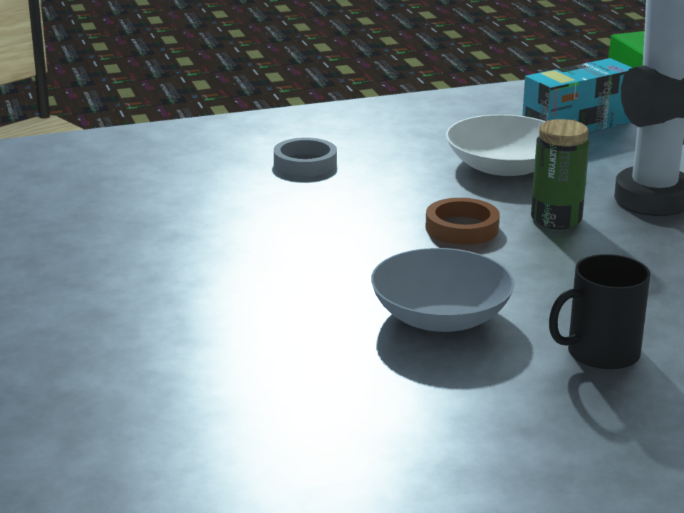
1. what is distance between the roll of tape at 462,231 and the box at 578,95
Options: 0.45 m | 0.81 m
0.45 m
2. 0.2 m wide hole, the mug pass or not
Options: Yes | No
Yes
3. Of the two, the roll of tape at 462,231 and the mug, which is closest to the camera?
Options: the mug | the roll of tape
the mug
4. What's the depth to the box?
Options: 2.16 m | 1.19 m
2.16 m
